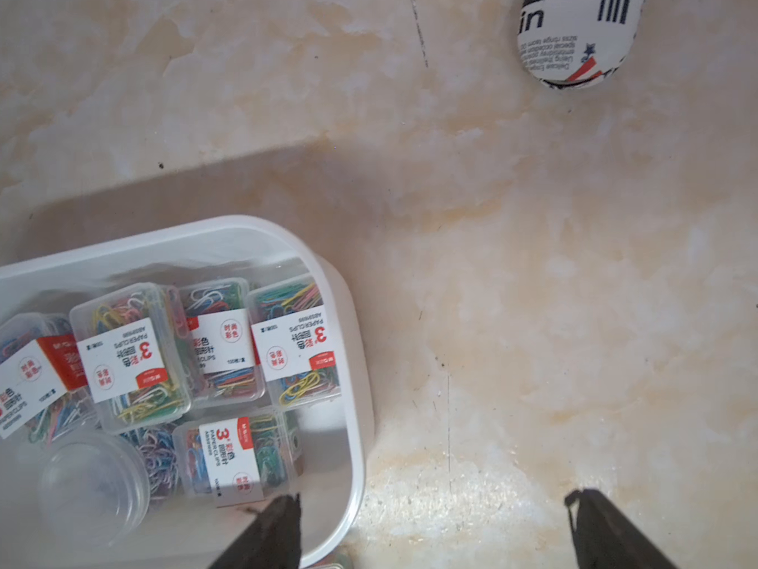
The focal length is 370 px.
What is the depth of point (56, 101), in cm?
25.6
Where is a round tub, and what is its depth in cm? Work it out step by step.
Location: (95, 491)
Opposite edges: (45, 466), (145, 513)
Size in the image = √((145 - 45)² + (513 - 466)²) = 110 px
Actual size ≈ 6.0 cm
Depth = focal length × actual size / size in the image = 370 × 6.0 / 110 = 20.2 cm
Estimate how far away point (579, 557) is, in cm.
9.4
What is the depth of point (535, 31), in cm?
19.9
